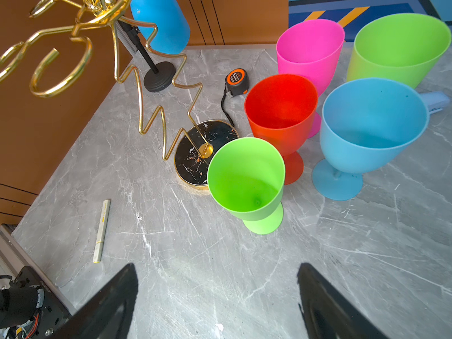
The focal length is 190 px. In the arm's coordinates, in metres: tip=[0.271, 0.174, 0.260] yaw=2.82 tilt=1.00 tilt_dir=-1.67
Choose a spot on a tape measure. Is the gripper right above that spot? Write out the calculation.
Tape measure: at (236, 77)
Spot straight below the gripper: (269, 276)
Error right in the image ≈ -0.029 m
Error up in the image ≈ 0.389 m
Image right, in the arm's axes = (cos(yaw), sin(yaw)) = (cos(2.82), sin(2.82)) = (-0.949, 0.316)
Image up, in the arm's axes = (-sin(yaw), cos(yaw)) = (-0.316, -0.949)
Move = error right × image right + error up × image up = -0.029 × (-0.949, 0.316) + 0.389 × (-0.316, -0.949) = (-0.095, -0.378) m
Goal = tip + move = (0.271, 0.174) + (-0.095, -0.378) = (0.176, -0.204) m
Length of the move = √((-0.095)² + (-0.378)²) = 0.390 m
Lined up (within 0.02 m)? 0.390 ≥ 0.02, so no
